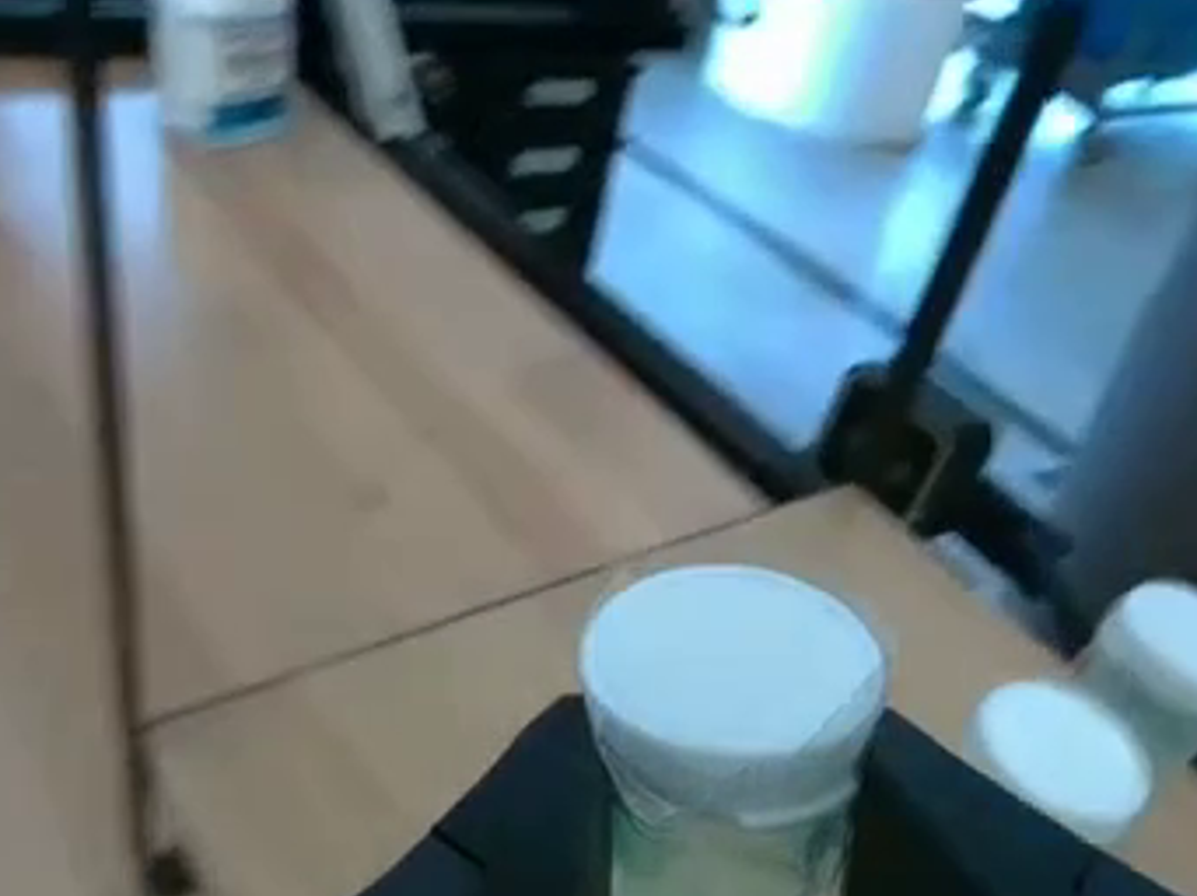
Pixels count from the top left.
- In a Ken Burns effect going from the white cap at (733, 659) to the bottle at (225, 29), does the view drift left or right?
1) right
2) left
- 2
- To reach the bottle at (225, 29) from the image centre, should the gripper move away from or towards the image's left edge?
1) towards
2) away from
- 1
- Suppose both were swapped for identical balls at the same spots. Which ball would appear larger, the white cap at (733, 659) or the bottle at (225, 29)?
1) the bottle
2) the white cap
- 2
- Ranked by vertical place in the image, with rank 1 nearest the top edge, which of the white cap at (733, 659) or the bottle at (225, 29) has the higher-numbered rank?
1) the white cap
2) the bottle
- 1
